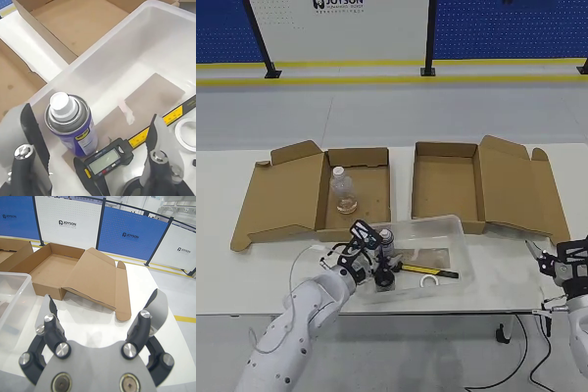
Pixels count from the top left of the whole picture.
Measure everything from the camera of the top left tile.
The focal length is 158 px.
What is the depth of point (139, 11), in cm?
21.8
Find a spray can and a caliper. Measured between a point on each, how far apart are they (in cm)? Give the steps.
Spray can: at (73, 126), depth: about 14.6 cm
Caliper: at (128, 143), depth: about 20.0 cm
Difference in the image plane: about 6.9 cm
Depth difference = 20.0 - 14.6 = 5.4 cm
Straight-line distance = sqrt(difference in the image plane^2 + depth difference^2) = sqrt(6.9^2 + 5.4^2) = 8.8 cm
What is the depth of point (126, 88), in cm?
27.3
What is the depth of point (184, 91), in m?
0.258
